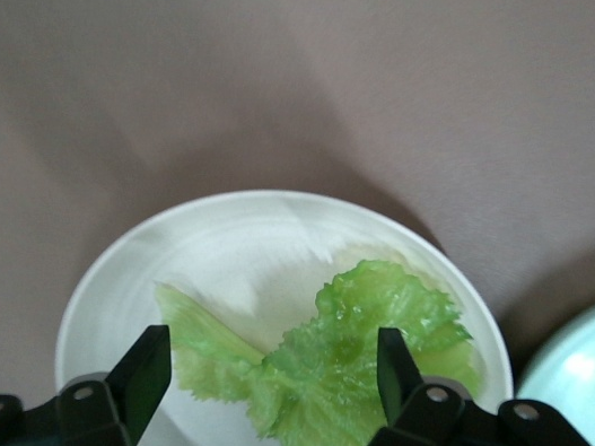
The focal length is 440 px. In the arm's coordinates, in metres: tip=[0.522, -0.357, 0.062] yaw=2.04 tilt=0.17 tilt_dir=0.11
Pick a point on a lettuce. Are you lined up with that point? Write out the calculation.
Lettuce: pixel (311, 394)
Going straight down, the gripper lands at: (287, 284)
Gap right in the image ≈ 0.010 m
Gap up in the image ≈ -0.059 m
Image right, in the arm's axes = (cos(yaw), sin(yaw)) = (cos(2.04), sin(2.04)) = (-0.452, 0.892)
Image up, in the arm's axes = (-sin(yaw), cos(yaw)) = (-0.892, -0.452)
Move = gap right × image right + gap up × image up = 0.010 × (-0.452, 0.892) + (-0.059) × (-0.892, -0.452) = (0.048, 0.036) m
Goal = tip + move = (0.522, -0.357) + (0.048, 0.036) = (0.570, -0.321) m
Length of the move = √(0.048² + 0.036²) = 0.060 m
Lined up (within 0.02 m)? 0.060 ≥ 0.02, so no
